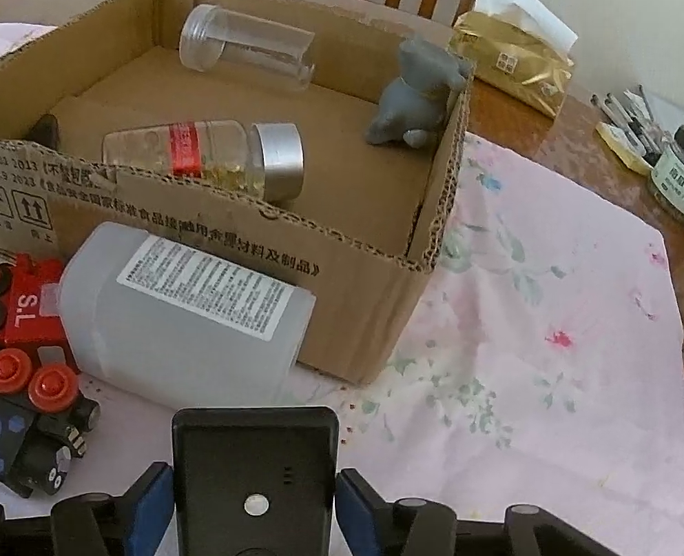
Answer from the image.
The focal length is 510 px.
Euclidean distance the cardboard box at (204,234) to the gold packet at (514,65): 424 millimeters
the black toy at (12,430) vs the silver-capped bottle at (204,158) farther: the silver-capped bottle
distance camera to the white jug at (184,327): 154 millimeters
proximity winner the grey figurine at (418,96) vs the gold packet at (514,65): the grey figurine
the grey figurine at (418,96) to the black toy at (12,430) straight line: 279 millimeters
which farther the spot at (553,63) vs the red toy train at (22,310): the spot at (553,63)
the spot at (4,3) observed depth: 474 millimeters
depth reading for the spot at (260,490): 126 millimeters
